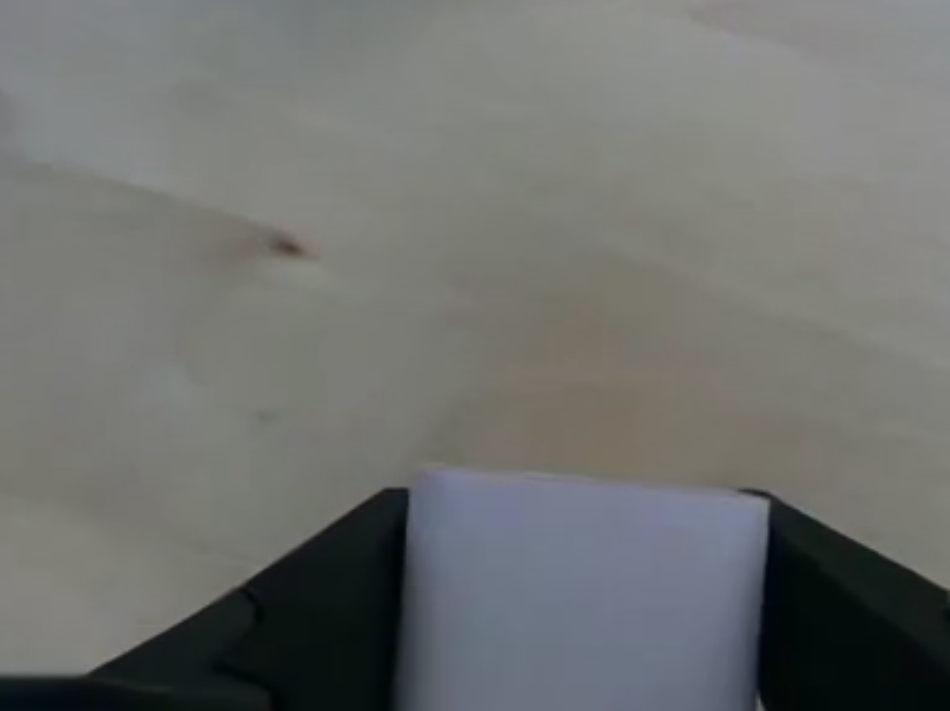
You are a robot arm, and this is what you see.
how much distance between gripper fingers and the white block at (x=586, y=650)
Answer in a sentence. The Euclidean distance from the gripper fingertips to the white block at (x=586, y=650) is 2.7 centimetres.
